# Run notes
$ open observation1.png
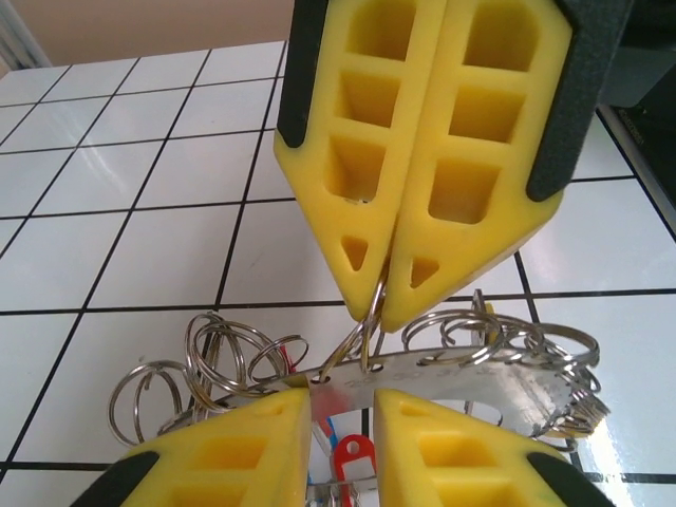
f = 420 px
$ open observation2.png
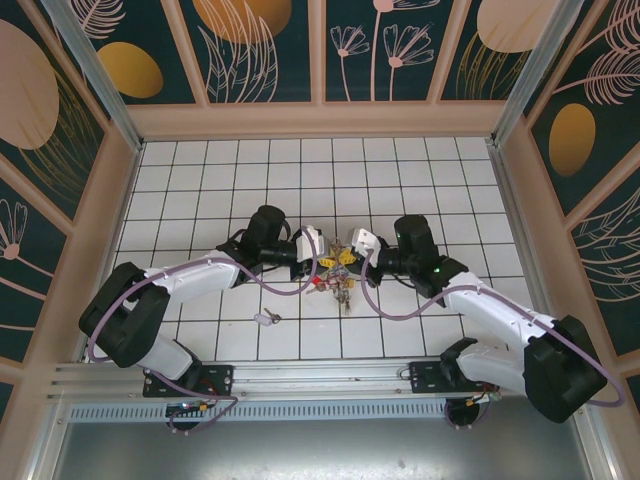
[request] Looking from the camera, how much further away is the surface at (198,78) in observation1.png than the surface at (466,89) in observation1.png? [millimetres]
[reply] Approximately 423 millimeters.
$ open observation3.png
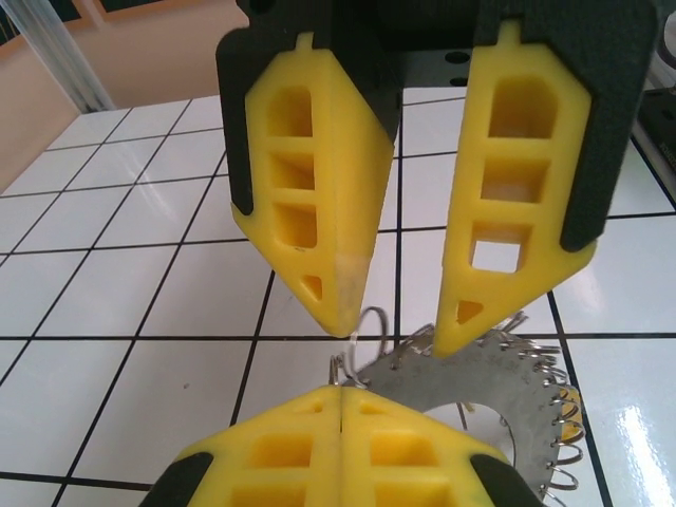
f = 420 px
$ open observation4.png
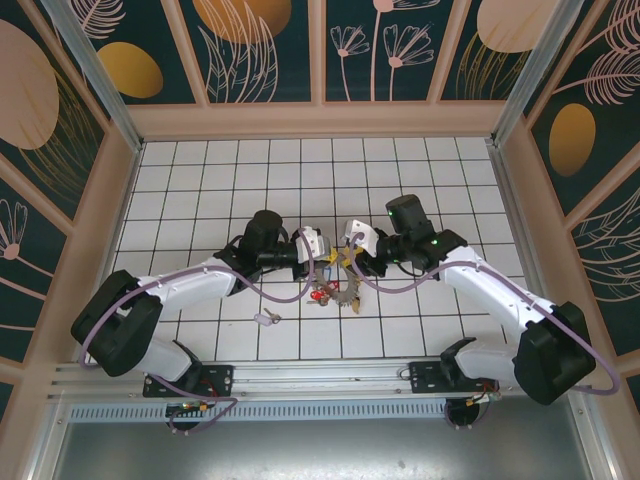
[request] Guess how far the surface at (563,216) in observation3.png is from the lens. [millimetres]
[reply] About 73 millimeters.
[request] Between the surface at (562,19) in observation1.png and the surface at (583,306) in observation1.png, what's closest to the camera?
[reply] The surface at (562,19) in observation1.png is nearer the lens.
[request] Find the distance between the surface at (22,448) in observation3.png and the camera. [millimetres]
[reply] 276 millimeters or so.
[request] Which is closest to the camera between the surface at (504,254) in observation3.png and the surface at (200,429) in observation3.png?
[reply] The surface at (200,429) in observation3.png is closer.
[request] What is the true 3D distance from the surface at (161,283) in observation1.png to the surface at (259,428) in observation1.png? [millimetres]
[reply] 253 millimeters or so.
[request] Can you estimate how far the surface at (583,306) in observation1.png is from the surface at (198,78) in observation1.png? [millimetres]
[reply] Approximately 463 millimeters.
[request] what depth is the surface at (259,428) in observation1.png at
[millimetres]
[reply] Depth: 73 millimeters.
